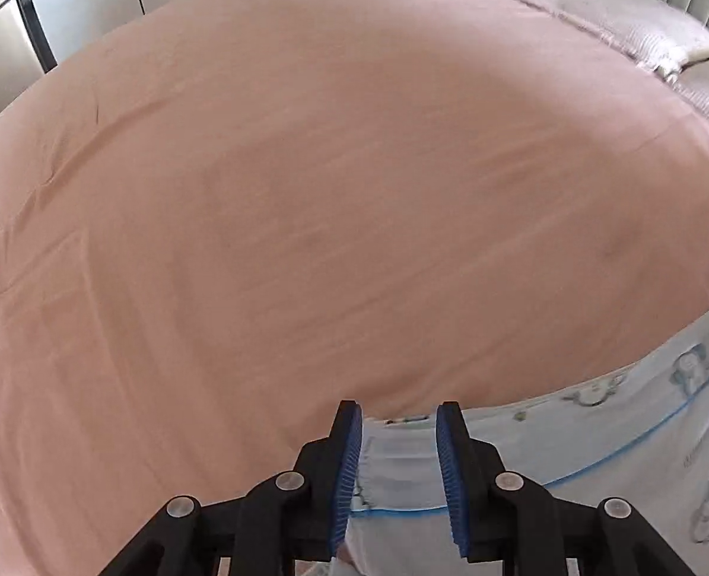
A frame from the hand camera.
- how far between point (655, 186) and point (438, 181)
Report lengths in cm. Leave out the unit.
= 17.6
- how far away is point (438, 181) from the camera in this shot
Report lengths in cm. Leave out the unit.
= 19.2
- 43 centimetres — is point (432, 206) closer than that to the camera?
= Yes.
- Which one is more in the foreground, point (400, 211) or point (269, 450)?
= point (269, 450)
